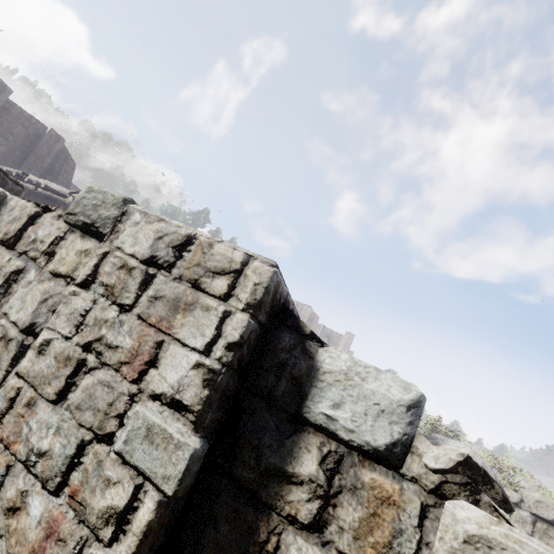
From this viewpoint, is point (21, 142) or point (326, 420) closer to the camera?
point (326, 420)

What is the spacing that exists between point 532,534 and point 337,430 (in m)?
10.3

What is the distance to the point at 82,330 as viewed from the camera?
7.65ft

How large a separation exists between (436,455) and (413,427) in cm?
16

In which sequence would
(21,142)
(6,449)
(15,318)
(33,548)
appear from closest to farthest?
(33,548)
(6,449)
(15,318)
(21,142)

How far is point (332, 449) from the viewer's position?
2.21m

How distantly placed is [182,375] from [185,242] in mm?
852

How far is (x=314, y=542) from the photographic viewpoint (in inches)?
81.3

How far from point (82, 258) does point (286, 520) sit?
243 centimetres

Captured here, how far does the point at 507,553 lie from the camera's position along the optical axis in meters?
1.89

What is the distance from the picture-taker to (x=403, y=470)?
2.12m

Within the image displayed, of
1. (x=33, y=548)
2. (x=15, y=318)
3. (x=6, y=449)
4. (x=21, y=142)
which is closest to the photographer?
(x=33, y=548)

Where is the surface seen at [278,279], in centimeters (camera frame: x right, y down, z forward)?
(0, 1, 234)

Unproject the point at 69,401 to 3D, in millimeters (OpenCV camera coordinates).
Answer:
(-1225, 727, 2168)

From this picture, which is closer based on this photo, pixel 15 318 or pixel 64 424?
pixel 64 424

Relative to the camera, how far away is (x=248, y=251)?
2.34 metres

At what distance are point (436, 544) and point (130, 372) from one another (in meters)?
1.79

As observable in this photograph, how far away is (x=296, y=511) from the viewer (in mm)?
2129

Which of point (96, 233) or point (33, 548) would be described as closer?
point (33, 548)

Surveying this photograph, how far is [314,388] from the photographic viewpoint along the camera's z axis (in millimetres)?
2302

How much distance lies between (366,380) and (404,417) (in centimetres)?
27

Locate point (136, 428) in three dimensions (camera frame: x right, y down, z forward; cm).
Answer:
(-76, 81, 202)

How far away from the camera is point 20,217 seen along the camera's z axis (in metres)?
3.39
